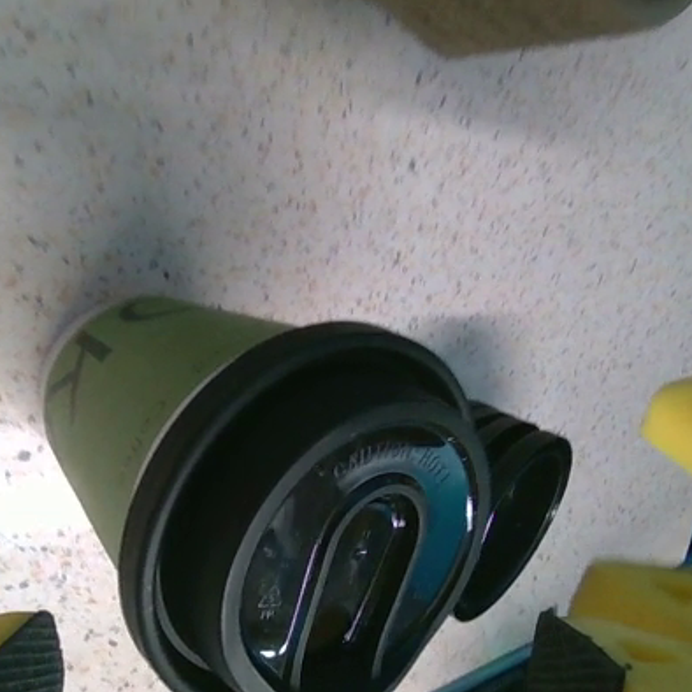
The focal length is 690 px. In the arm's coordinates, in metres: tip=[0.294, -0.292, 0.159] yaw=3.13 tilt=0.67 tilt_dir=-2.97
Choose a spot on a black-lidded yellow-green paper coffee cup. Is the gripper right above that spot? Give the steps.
Black-lidded yellow-green paper coffee cup: pixel (280, 482)
Where the gripper would land: (167, 532)
Gap right in the picture ≈ 0.015 m
Gap up in the picture ≈ 0.011 m
Picture right, in the arm's axes = (cos(yaw), sin(yaw)) = (cos(3.13), sin(3.13)) = (-1.000, 0.012)
Picture up, in the arm's axes = (-sin(yaw), cos(yaw)) = (-0.012, -1.000)
Move = gap right × picture right + gap up × picture up = 0.015 × (-1.000, 0.012) + 0.011 × (-0.012, -1.000) = (-0.015, -0.011) m
Goal = tip + move = (0.294, -0.292) + (-0.015, -0.011) = (0.279, -0.303) m
Distance to move = √((-0.015)² + (-0.011)²) = 0.019 m
Lined up (within 0.02 m)? 0.019 < 0.02, so yes
